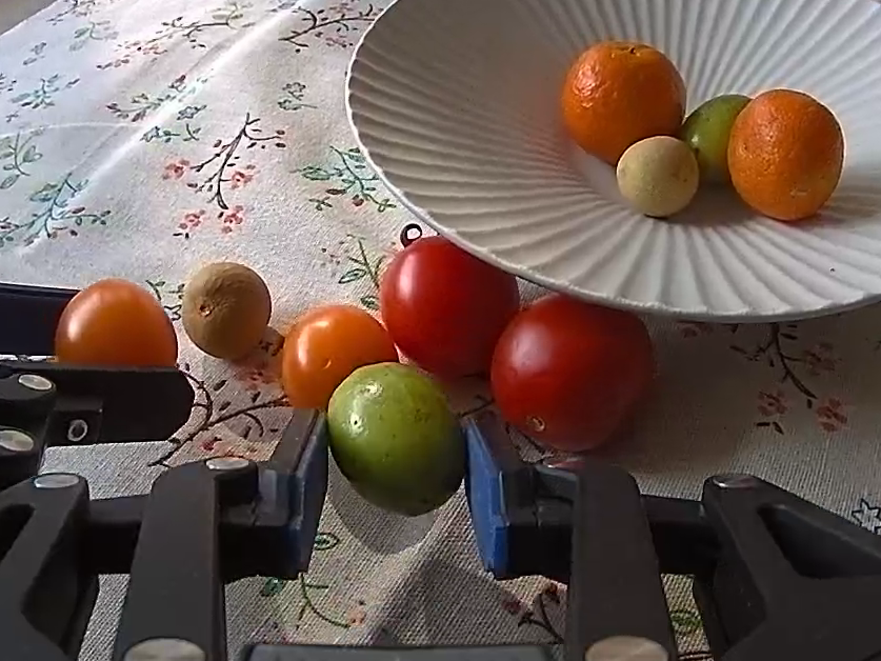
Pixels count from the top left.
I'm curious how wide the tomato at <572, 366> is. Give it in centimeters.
3.5 cm.
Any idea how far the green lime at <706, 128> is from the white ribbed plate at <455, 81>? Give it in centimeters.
8.4 cm.
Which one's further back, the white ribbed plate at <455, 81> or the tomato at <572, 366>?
The white ribbed plate.
